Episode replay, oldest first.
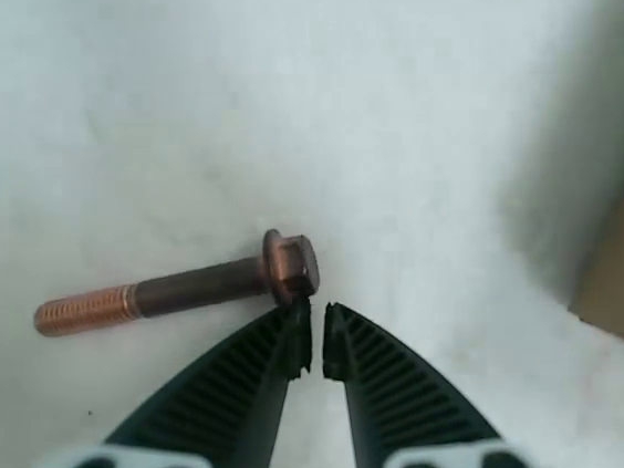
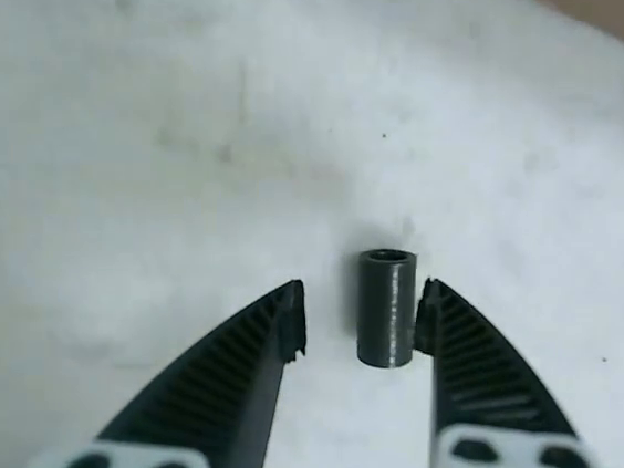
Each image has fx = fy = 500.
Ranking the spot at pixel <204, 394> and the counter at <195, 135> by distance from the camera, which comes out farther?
the counter at <195, 135>

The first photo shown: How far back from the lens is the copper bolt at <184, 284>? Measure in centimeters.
13.5 centimetres

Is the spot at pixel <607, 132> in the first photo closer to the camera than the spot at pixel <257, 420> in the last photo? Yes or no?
no

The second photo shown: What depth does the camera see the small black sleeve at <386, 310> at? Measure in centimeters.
14.9 centimetres

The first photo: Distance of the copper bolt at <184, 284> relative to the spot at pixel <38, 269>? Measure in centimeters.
4.4 centimetres

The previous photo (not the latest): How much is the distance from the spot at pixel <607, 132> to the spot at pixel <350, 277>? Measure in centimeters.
7.7 centimetres

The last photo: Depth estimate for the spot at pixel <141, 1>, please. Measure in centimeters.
15.6 centimetres

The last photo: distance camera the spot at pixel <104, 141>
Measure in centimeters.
16.2 centimetres

